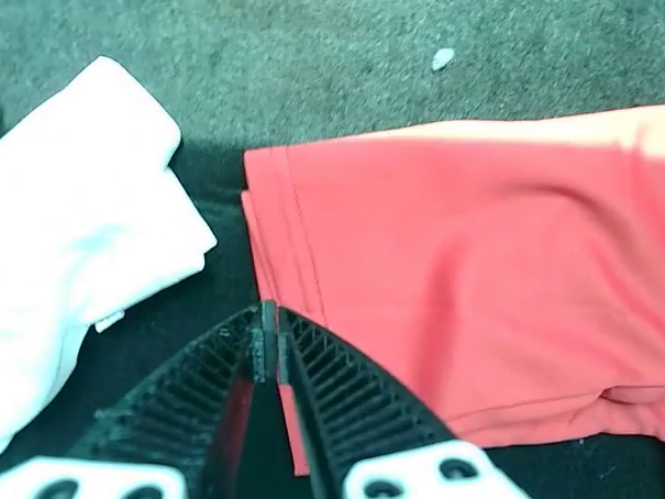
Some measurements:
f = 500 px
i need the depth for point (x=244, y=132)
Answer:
21.5 centimetres.
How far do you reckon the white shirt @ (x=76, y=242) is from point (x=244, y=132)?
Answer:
8.2 centimetres.
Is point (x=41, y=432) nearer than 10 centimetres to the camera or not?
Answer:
Nope.
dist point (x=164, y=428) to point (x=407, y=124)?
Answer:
16.7 centimetres.
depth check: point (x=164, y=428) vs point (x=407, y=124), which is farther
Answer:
Point (x=407, y=124).
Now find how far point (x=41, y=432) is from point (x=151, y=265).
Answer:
10.5 centimetres.
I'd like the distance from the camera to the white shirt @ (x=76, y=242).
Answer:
19.6 centimetres.
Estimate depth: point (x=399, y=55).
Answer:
21.3 centimetres.
